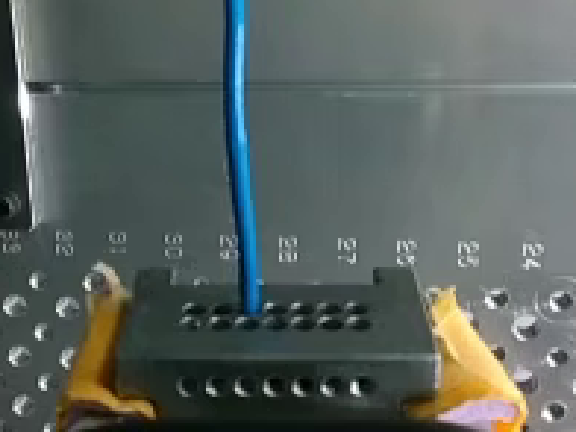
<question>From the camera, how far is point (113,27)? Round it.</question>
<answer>~29 centimetres</answer>
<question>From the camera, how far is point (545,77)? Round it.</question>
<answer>~27 centimetres</answer>
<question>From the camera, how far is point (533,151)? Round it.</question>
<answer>~28 centimetres</answer>
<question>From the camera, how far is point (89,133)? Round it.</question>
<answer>~30 centimetres</answer>
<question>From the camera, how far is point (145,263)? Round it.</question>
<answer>~31 centimetres</answer>
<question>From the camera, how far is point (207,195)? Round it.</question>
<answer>~30 centimetres</answer>
